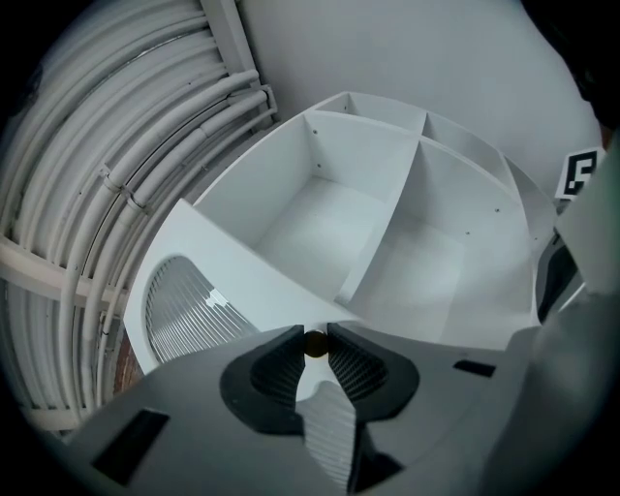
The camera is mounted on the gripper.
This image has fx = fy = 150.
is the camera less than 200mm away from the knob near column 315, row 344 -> Yes.
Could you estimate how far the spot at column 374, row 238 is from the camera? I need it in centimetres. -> 16.6cm.
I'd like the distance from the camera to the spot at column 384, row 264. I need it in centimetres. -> 37.7cm.
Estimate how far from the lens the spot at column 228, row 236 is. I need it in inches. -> 7.1in.
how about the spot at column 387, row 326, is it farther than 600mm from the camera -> No.
